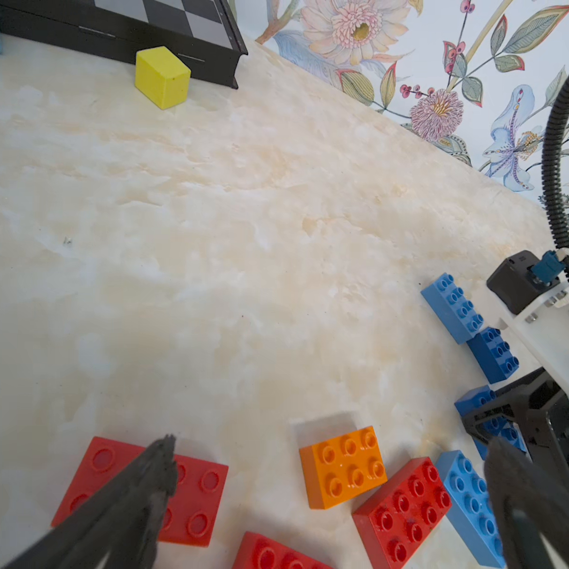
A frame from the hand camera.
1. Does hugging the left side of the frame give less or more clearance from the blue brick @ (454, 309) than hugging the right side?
more
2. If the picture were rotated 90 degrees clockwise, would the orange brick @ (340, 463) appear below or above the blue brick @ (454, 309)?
above
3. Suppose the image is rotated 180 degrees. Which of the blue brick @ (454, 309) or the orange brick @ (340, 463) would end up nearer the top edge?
the orange brick
